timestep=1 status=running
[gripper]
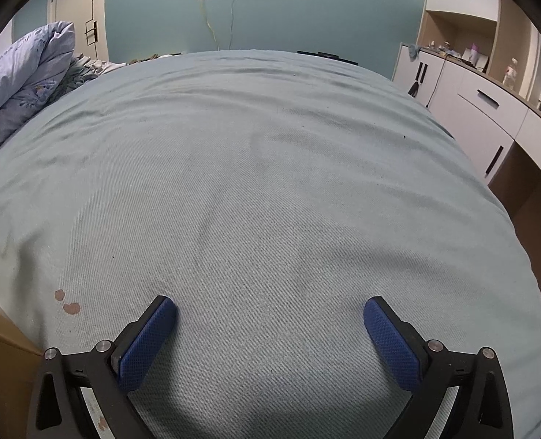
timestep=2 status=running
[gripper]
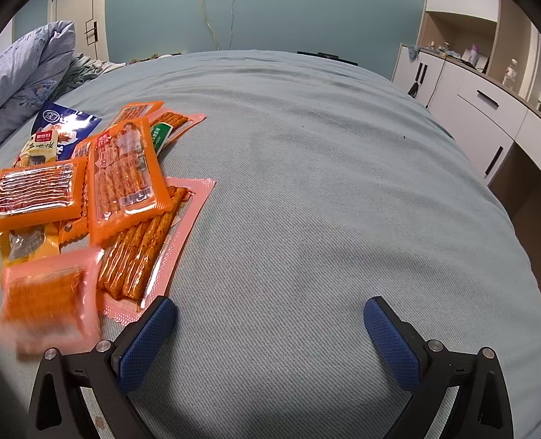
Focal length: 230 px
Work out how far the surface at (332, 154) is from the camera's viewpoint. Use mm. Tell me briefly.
Looks like 197 millimetres.
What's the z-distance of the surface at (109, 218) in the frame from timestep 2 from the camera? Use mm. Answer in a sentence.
That's 113 millimetres.
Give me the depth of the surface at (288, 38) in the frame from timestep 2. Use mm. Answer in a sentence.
Its depth is about 1212 millimetres.
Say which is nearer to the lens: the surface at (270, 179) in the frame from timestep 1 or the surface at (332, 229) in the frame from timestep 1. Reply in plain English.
The surface at (332, 229) in the frame from timestep 1, it seems.
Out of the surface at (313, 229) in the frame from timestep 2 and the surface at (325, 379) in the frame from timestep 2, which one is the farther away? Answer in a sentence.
The surface at (313, 229) in the frame from timestep 2 is the farther one.
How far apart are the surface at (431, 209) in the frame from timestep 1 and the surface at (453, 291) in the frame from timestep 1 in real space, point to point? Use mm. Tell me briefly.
roughly 76 millimetres
